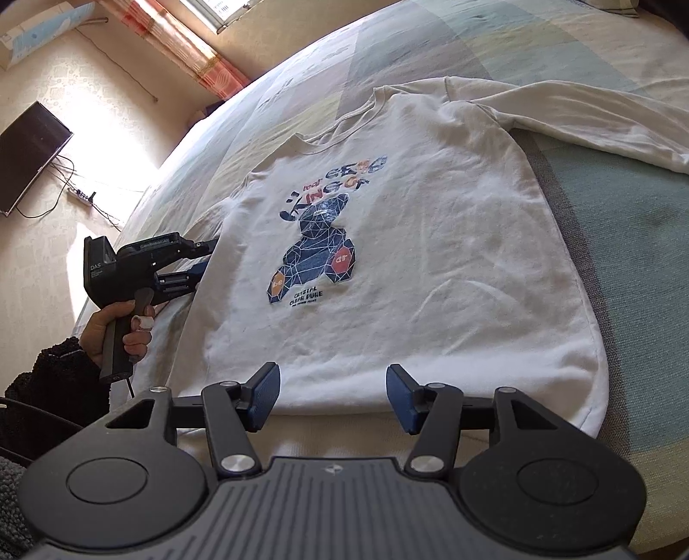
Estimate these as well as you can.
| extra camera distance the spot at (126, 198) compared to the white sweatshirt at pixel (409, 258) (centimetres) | 154.6 |
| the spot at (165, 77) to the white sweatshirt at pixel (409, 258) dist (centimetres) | 302.2 |
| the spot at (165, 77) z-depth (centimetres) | 208.1 |
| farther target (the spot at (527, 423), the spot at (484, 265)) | spot at (484, 265) |
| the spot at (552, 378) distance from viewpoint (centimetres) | 14.3 |
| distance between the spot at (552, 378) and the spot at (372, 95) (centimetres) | 44.7 |
